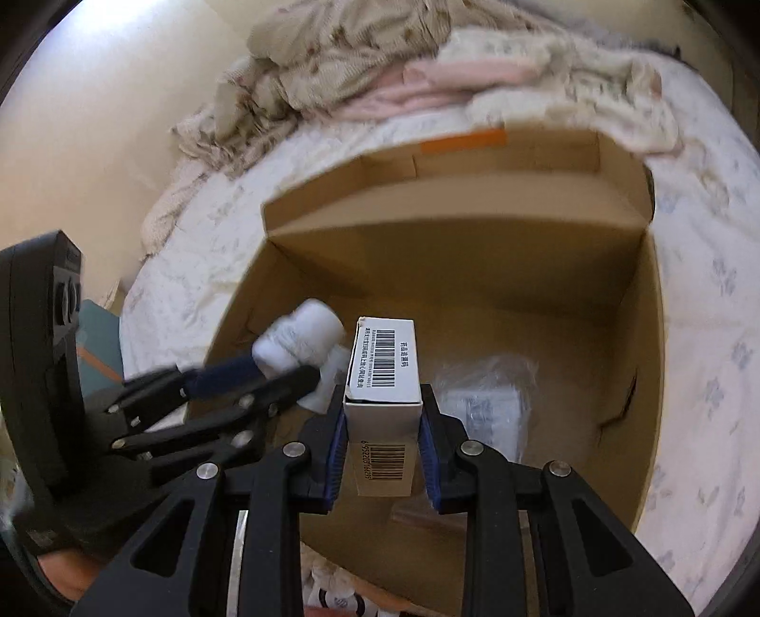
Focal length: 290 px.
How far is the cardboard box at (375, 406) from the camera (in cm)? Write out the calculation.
Real span: about 2.6 cm
Endpoints: (344, 405), (421, 409)
Span in the image = sqrt((421 - 344)^2 + (409 - 405)^2) = 77 px
Depth = focal length * real span / span in the image = 290 * 2.6 / 77 = 9.8 cm
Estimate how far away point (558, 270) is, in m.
0.15
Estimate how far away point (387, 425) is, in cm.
10.0
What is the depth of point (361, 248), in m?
0.21
